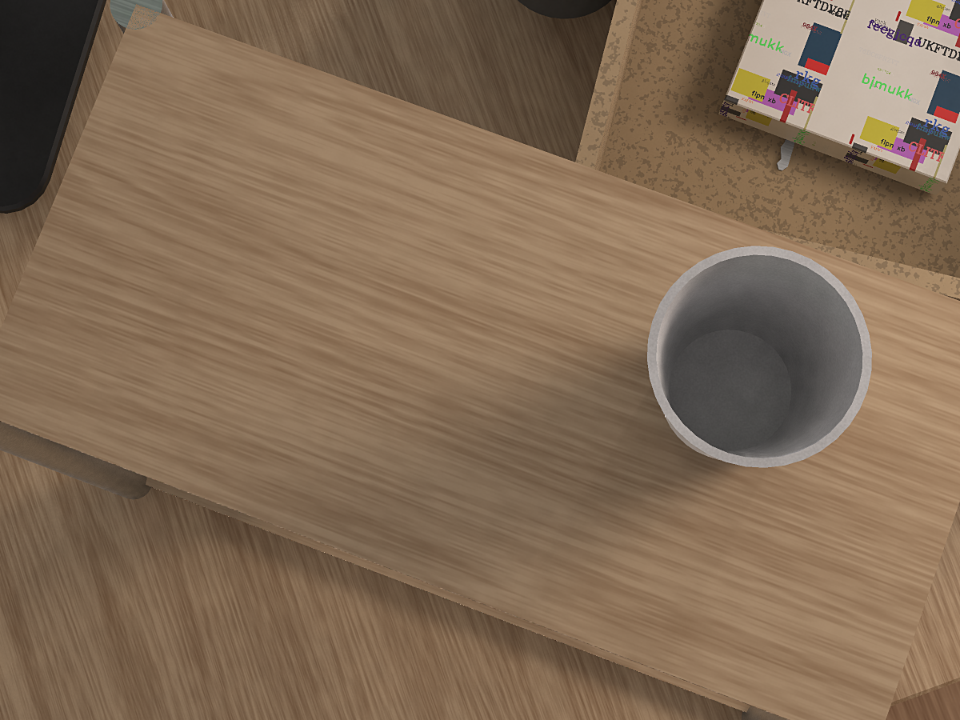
From the camera's point of view, is the cup at x=758, y=357 more than 100 cm away? Write 1 for yes and 0 for no.
0
How far off is pixel x=695, y=242 from whoever took this picture?
70.4 cm
Checking: how far is pixel x=449, y=630 from my camera right now?
99.3 cm
At what distance from the camera does pixel x=869, y=140 appear?
99.4 cm
So how far away from us is pixel x=274, y=7 in this picture?
104.6 cm
how about pixel x=283, y=14, is it farther than 43 cm from the camera
Write 1 for yes and 0 for no.
1
How far into the scene is pixel x=411, y=102, counting from the camera?
103.7 cm
